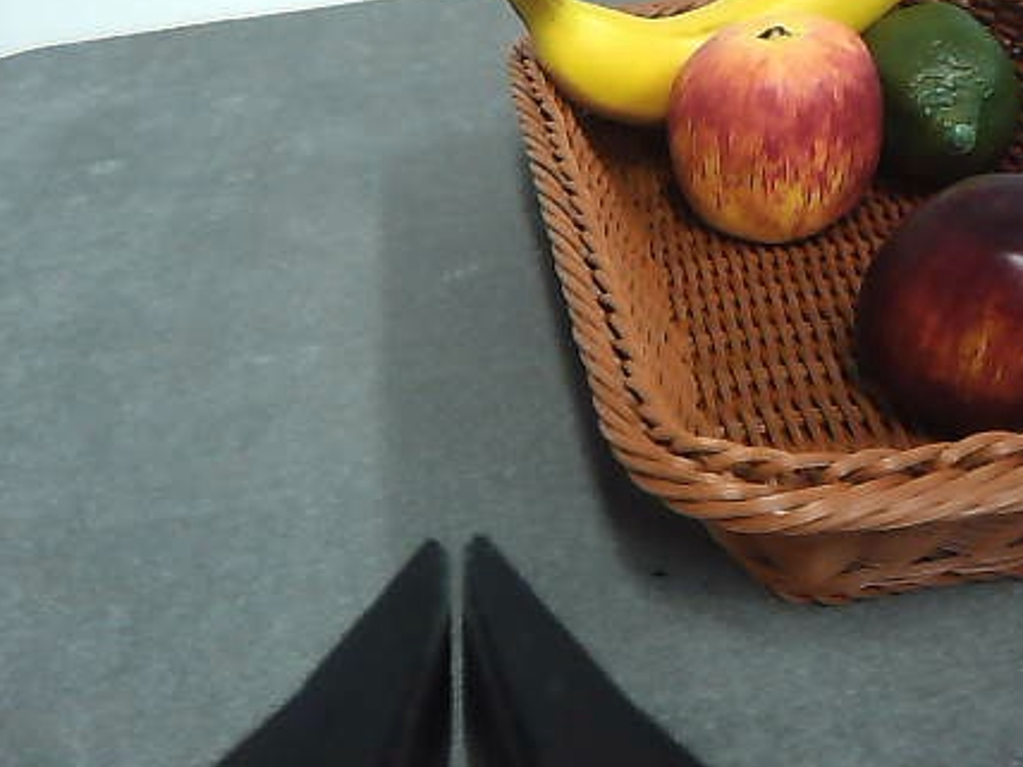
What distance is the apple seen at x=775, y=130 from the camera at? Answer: 342 millimetres
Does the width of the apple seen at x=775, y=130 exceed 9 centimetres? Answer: no
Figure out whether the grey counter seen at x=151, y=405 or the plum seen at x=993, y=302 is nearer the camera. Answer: the plum
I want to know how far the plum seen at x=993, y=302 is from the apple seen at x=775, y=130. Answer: 104 millimetres
